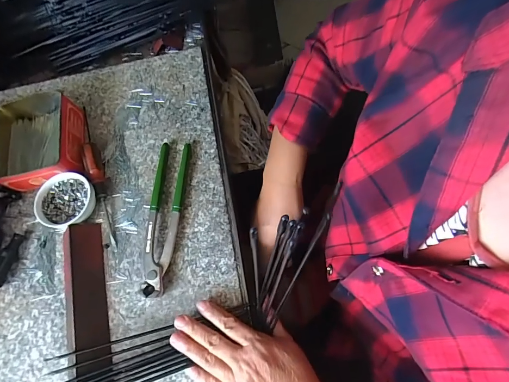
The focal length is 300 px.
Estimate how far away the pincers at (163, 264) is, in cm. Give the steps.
Edge pixels: (185, 143), (157, 296)
Real size parallel to the image plane: about 19.5 cm
Size in pixels = sqrt((185 - 157)^2 + (296 - 143)^2) = 156 px
Depth = focal length * real size / size in pixels = 300 * 19.5 / 156 = 37.5 cm
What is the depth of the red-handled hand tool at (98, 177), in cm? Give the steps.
Edge pixels: (87, 141), (117, 248)
Real size parallel to the image plane: about 14.4 cm
Size in pixels = sqrt((117 - 87)^2 + (248 - 141)^2) = 111 px
Depth = focal length * real size / size in pixels = 300 * 14.4 / 111 = 38.9 cm
